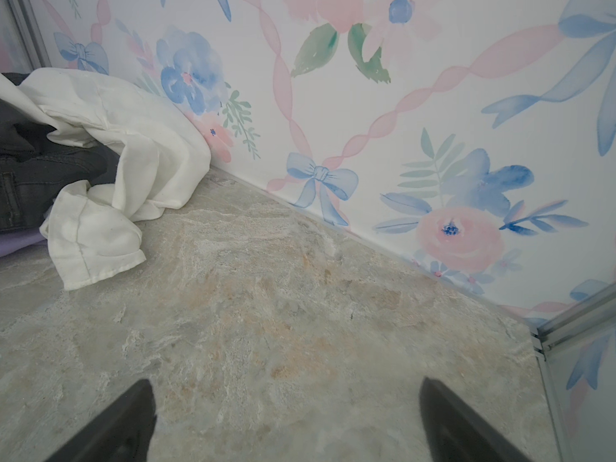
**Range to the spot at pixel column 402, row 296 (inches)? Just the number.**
19.6

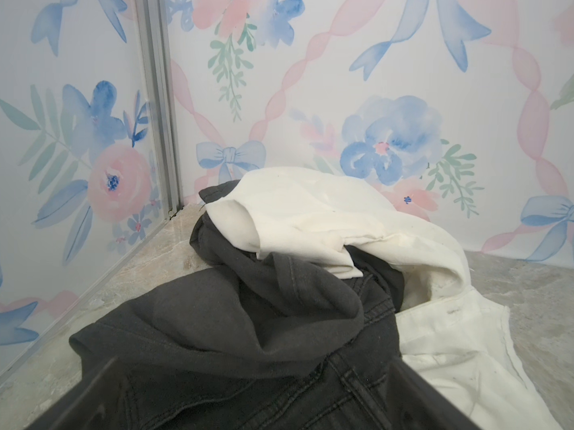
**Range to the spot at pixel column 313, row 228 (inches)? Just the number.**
10.9

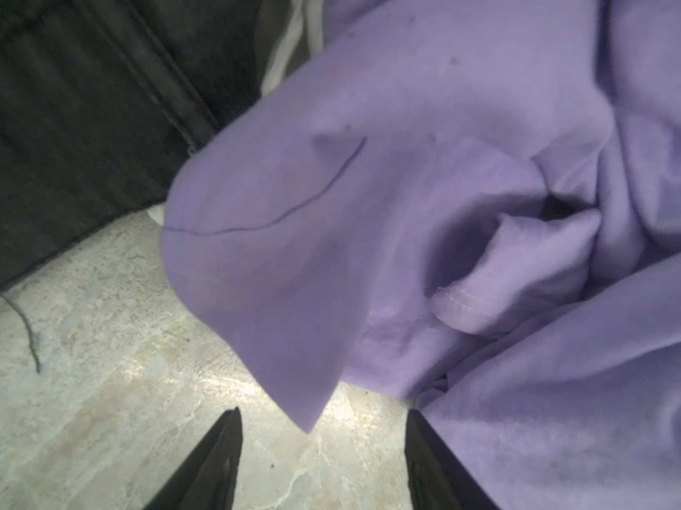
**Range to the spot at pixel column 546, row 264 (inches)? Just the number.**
5.2

